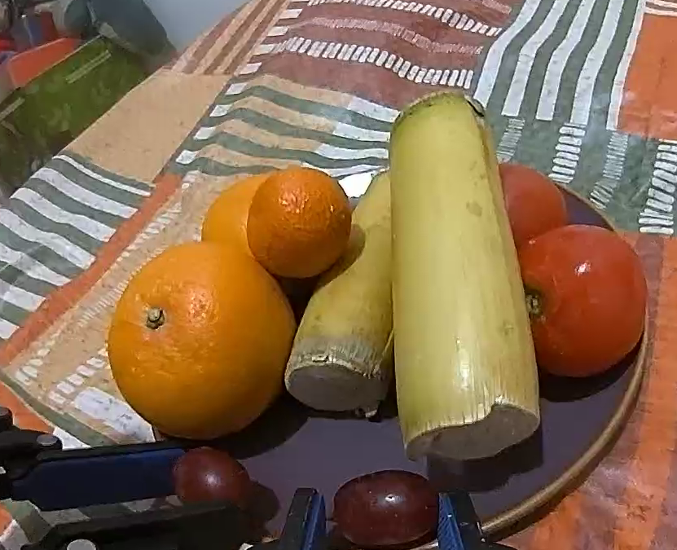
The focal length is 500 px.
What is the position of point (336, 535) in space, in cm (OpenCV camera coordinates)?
(-0.1, 6.9, 12.2)

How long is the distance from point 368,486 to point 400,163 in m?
0.094

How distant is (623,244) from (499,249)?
41mm

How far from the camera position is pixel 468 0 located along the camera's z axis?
375 millimetres

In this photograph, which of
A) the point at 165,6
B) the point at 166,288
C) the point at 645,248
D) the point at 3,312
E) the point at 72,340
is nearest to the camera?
the point at 166,288

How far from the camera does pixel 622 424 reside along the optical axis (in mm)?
127

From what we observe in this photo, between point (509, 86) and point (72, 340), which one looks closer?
point (72, 340)

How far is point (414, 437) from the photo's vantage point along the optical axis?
0.358ft

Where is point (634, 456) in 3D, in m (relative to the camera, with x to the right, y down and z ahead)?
(0.084, 0.048, 0.118)

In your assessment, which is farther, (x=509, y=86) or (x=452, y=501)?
(x=509, y=86)

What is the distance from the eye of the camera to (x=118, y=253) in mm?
310

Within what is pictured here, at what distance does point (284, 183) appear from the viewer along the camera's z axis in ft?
0.530

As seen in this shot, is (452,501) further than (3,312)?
No

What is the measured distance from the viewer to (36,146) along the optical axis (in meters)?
1.242

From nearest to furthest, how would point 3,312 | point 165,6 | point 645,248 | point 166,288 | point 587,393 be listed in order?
point 587,393
point 166,288
point 645,248
point 3,312
point 165,6

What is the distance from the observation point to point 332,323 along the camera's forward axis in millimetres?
153

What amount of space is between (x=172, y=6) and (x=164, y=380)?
1.512 m

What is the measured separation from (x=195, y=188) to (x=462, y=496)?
0.279 meters

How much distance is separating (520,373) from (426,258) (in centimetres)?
3.8

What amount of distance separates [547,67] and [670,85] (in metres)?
0.085

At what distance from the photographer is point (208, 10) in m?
1.290

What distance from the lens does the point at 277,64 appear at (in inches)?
14.67

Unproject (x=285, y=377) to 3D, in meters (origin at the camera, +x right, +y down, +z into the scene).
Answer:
(-0.017, 0.032, 0.156)
